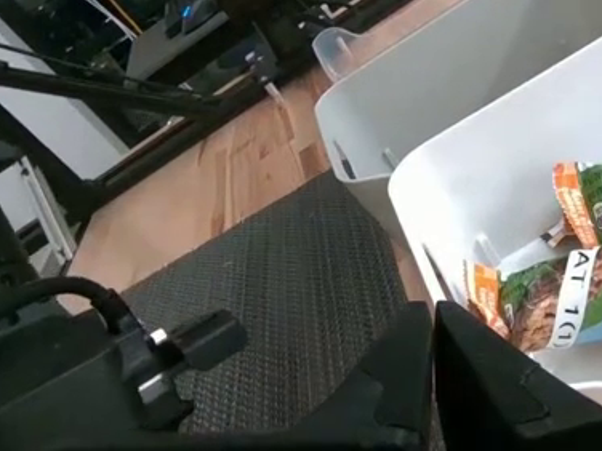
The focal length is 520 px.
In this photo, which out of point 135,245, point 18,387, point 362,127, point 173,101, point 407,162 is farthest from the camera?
point 173,101

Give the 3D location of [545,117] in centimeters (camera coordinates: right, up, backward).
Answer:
(11.3, 5.0, -22.7)

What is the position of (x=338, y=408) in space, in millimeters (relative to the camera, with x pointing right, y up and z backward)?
(5, -22, -61)

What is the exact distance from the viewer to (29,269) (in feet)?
0.78

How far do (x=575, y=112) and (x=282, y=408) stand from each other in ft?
0.71

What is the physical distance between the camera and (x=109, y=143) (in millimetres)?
3779

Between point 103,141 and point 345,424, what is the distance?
13.017ft

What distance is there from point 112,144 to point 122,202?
3255mm

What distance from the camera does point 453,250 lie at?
8.85 inches

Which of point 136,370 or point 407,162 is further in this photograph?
point 407,162

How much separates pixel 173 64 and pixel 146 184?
1.376 ft

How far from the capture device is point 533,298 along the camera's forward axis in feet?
0.59

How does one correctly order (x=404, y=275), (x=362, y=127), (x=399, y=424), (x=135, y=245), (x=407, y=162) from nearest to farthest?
(x=399, y=424) → (x=407, y=162) → (x=404, y=275) → (x=362, y=127) → (x=135, y=245)

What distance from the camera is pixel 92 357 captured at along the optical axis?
0.602 ft

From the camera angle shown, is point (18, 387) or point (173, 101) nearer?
point (18, 387)

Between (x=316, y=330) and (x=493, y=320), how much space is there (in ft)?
0.49

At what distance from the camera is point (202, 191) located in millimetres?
608

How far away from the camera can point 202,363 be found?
252 millimetres

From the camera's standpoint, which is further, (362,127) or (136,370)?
(362,127)

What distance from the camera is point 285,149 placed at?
0.56 m

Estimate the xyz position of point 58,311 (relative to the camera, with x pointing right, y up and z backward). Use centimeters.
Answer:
(-9.6, -3.5, -22.5)

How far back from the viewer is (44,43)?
12.202 feet

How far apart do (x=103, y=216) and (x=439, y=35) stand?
22.13 inches
